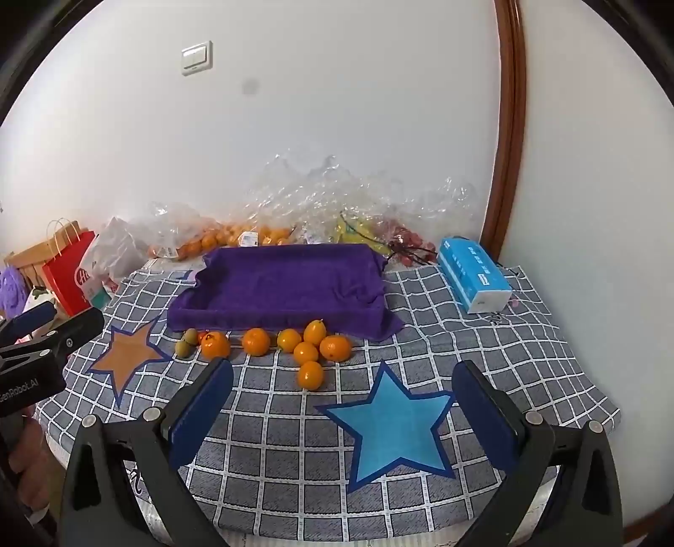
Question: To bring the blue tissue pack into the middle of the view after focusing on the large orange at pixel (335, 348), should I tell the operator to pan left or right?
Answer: right

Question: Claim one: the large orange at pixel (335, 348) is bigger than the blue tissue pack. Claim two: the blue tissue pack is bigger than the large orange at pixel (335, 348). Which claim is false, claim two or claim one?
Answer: claim one

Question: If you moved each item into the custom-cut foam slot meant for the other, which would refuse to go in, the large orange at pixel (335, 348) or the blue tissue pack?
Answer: the blue tissue pack

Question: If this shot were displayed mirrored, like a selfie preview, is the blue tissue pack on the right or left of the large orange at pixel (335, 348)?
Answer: left

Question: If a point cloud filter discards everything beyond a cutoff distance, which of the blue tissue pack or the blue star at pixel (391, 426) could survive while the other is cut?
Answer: the blue star

